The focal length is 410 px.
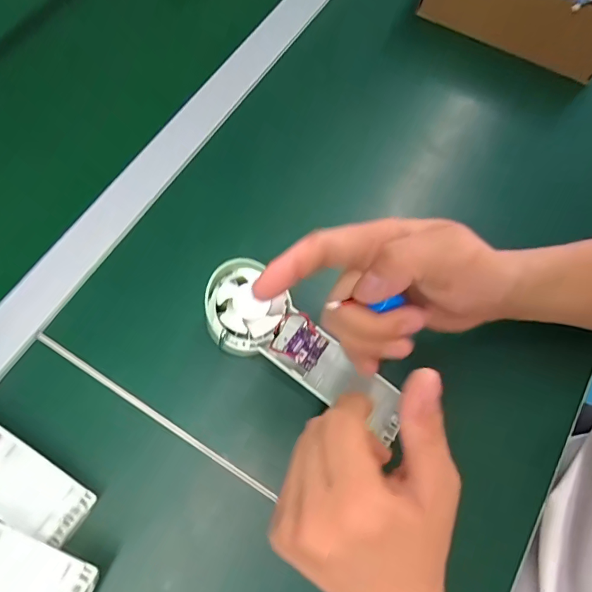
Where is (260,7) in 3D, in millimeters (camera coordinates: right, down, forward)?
(-99, -804, 1133)

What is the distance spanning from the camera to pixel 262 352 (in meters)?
0.294

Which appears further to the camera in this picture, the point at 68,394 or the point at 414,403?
the point at 68,394

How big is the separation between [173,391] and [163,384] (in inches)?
0.49

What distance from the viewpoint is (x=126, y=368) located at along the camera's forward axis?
0.339 meters

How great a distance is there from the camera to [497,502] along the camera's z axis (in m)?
0.385

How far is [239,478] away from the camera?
297 mm

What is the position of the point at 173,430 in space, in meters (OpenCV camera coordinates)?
(-0.092, 0.101, 0.305)

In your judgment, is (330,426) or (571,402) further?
(571,402)

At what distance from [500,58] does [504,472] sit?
0.444 m

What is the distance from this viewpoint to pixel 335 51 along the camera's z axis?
356 mm

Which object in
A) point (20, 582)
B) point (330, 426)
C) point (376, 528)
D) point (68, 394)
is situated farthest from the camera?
point (68, 394)

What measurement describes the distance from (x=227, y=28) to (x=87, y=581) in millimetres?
1413

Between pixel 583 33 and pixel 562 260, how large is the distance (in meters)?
0.285

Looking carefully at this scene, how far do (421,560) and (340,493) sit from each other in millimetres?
51

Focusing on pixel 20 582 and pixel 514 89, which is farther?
pixel 514 89

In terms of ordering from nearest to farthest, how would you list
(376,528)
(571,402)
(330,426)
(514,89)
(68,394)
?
(376,528)
(330,426)
(68,394)
(571,402)
(514,89)

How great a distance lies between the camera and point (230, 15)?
1.201 m

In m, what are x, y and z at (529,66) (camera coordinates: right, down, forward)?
(0.258, -0.254, 0.450)

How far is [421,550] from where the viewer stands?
18.4 centimetres

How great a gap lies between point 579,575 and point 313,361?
217mm

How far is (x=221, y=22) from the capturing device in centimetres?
123.5

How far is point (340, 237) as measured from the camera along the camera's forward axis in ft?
0.684
